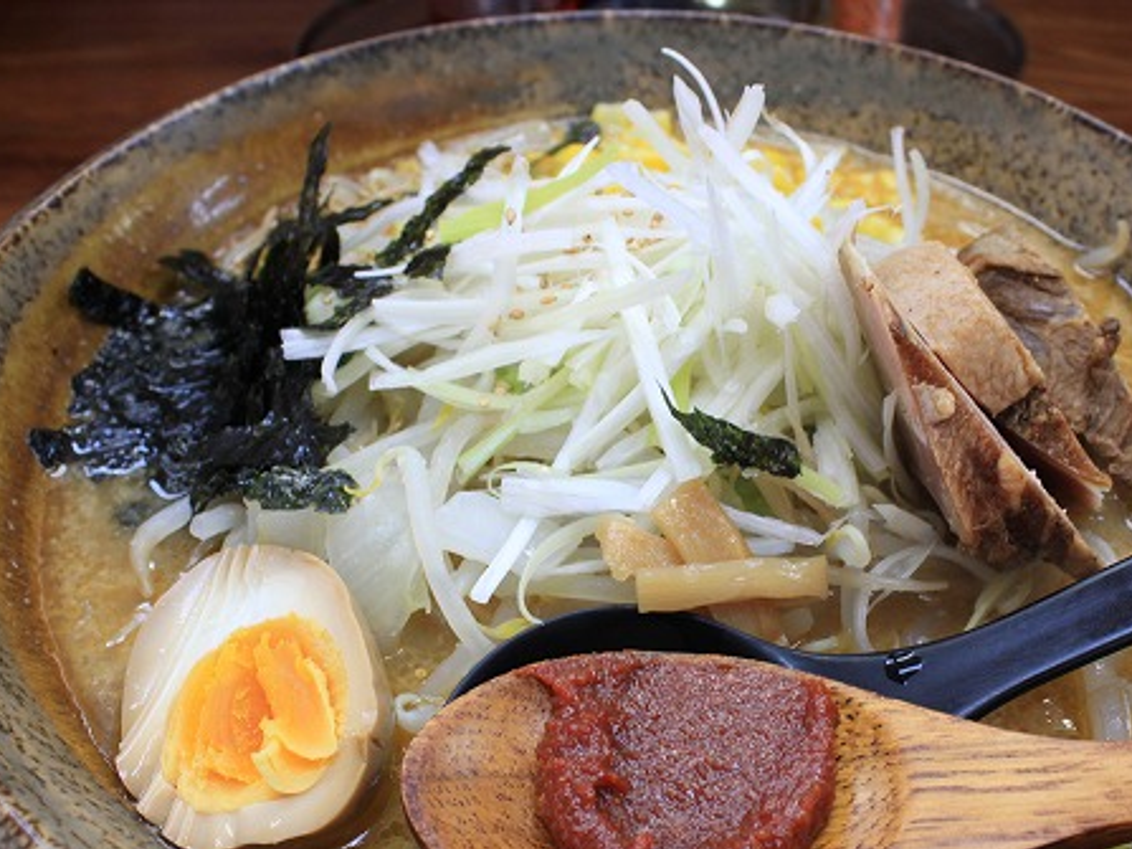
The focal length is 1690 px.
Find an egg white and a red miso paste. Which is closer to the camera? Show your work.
Egg white: at (201, 634), depth ≈ 26.0 cm
Red miso paste: at (682, 776), depth ≈ 23.2 cm
Comparison: 23.2 < 26.0
Closer: red miso paste
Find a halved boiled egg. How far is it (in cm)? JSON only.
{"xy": [251, 703], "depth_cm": 25.0}
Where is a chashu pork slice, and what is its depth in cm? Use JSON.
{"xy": [961, 447], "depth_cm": 26.4}
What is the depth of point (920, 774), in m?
0.23
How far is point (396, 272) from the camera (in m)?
0.31
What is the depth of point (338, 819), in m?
0.24
